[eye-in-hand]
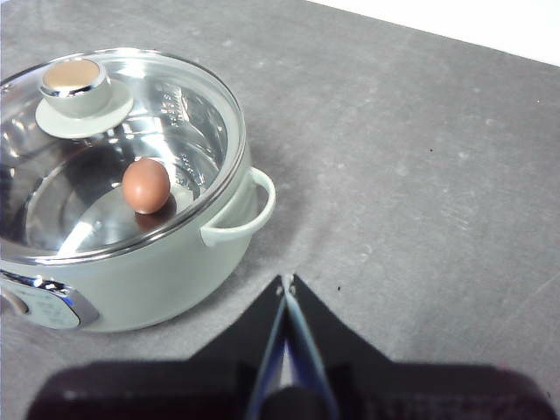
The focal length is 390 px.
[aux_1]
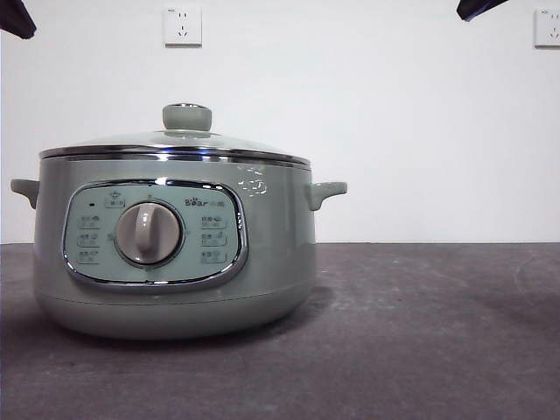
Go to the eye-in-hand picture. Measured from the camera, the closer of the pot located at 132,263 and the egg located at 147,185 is the pot.
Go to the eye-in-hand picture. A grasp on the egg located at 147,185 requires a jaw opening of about 44 mm.
